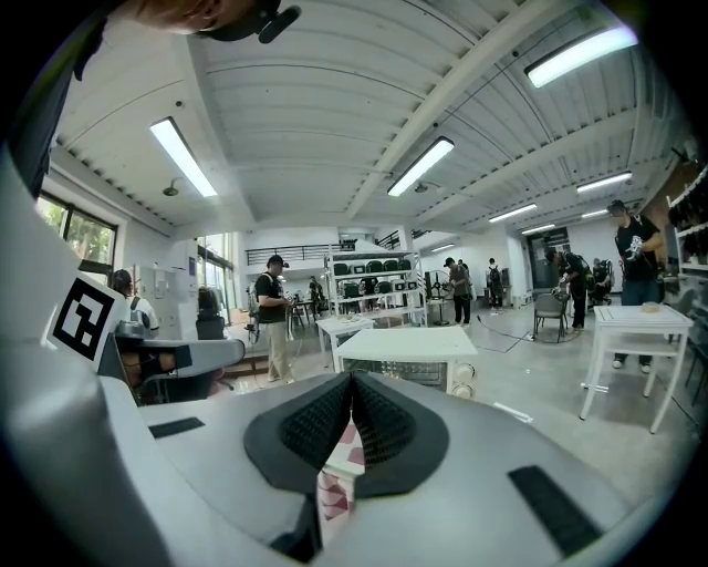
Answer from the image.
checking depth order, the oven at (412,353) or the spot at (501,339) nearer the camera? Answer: the oven at (412,353)
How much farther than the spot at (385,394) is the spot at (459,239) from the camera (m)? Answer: 4.65m
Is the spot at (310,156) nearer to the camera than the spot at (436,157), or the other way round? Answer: the spot at (436,157)
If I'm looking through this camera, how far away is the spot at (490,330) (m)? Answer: 2.88m
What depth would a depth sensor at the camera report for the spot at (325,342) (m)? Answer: 2.52m
